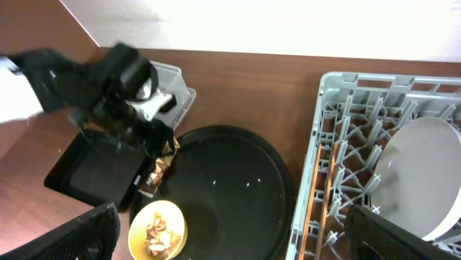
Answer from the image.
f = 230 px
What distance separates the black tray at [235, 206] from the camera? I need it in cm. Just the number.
49.4
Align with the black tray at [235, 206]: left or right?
right
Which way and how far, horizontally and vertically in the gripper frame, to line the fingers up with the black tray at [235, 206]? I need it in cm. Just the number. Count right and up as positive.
(1.3, -28.1)
